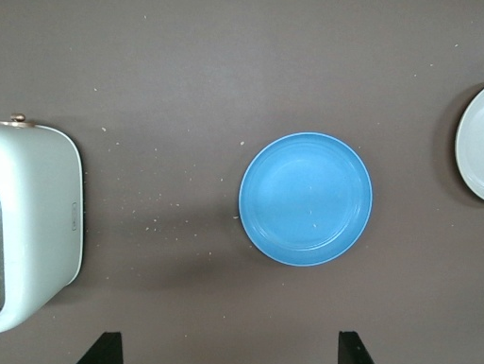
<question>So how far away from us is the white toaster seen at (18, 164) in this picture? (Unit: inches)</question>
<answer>14.4in</answer>
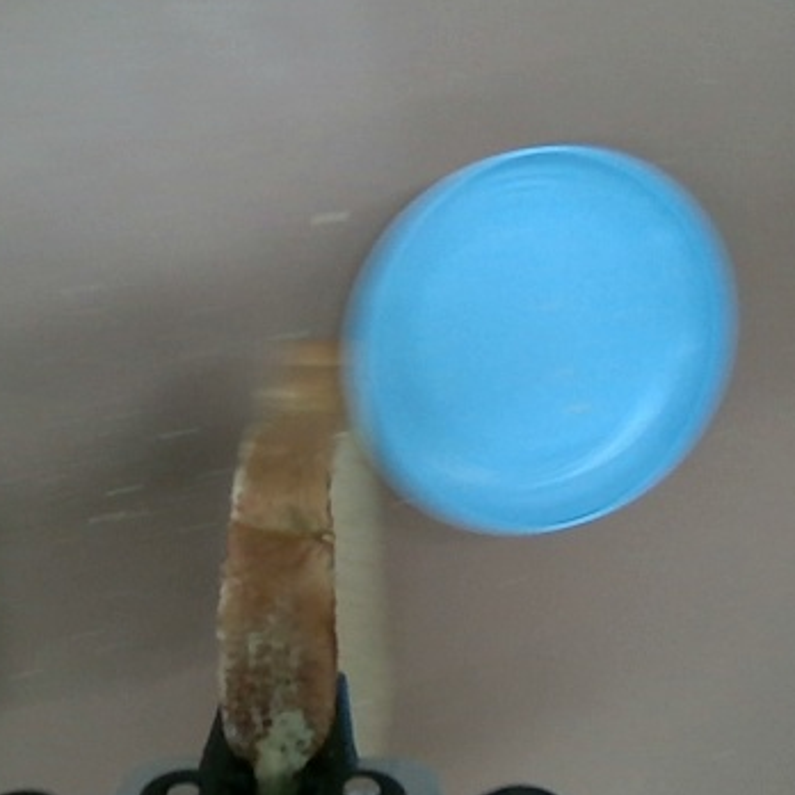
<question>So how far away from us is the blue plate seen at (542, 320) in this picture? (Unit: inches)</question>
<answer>18.2in</answer>
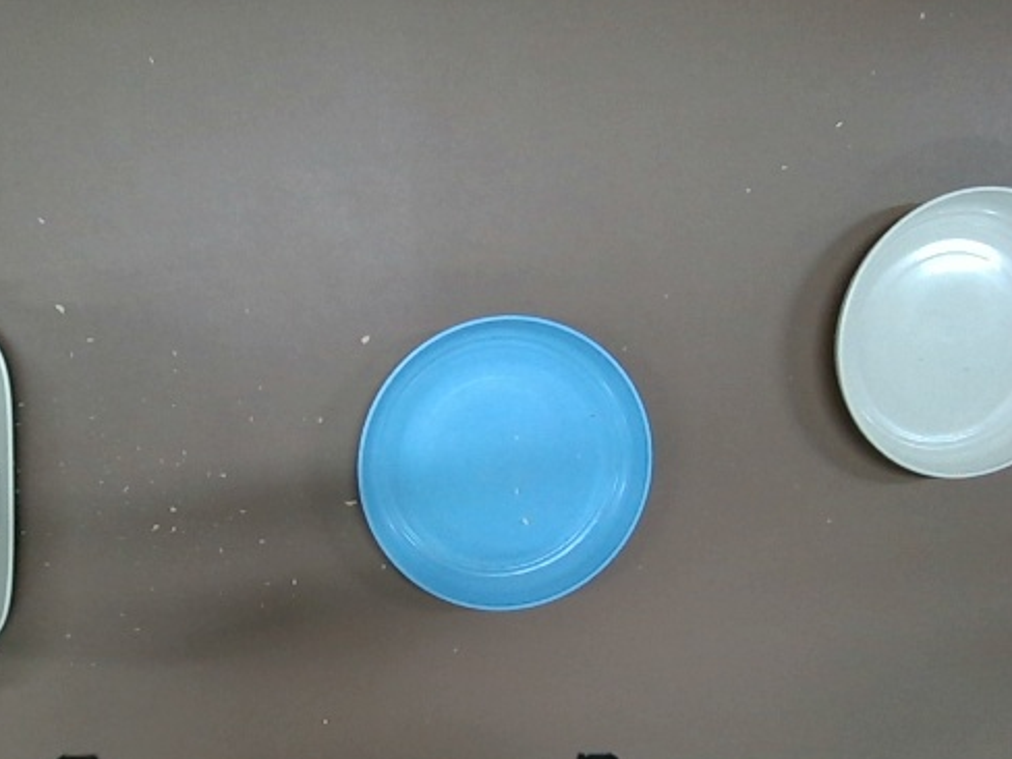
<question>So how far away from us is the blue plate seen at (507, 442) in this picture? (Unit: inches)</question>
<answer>21.6in</answer>
